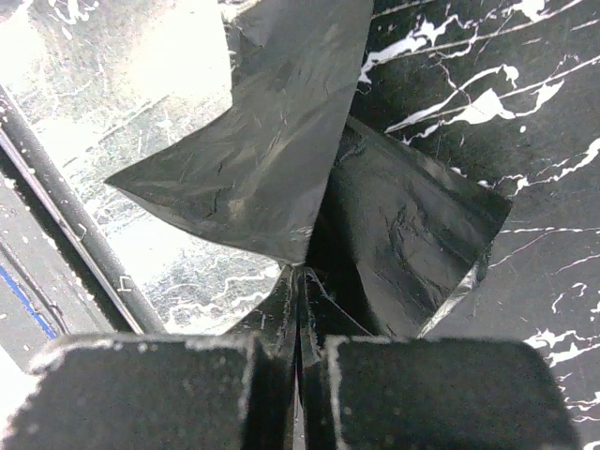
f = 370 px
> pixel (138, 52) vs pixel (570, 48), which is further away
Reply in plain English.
Pixel (138, 52) is deeper.
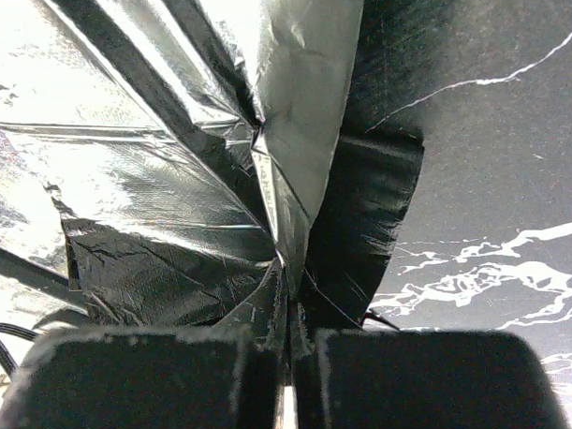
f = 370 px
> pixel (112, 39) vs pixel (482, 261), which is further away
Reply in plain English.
Pixel (482, 261) is deeper.
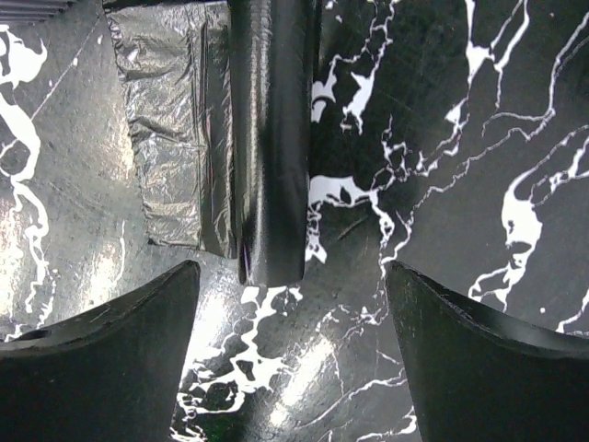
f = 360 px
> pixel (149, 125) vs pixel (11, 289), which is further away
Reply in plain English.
Pixel (11, 289) is deeper.
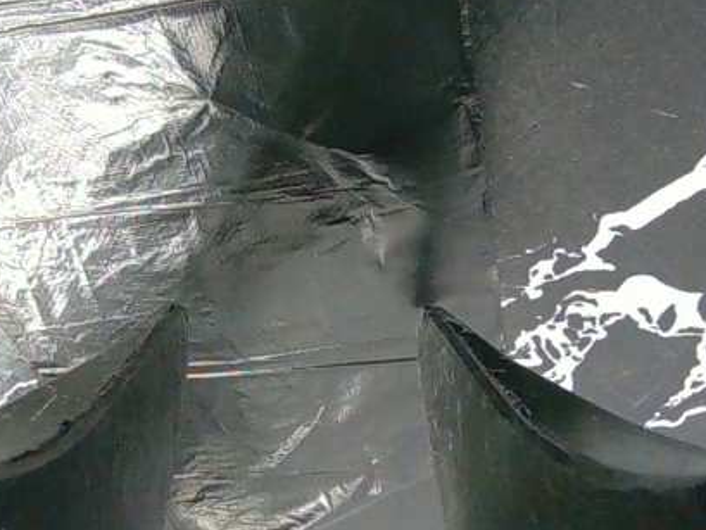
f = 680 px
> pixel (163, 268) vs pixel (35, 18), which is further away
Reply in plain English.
Pixel (163, 268) is deeper.
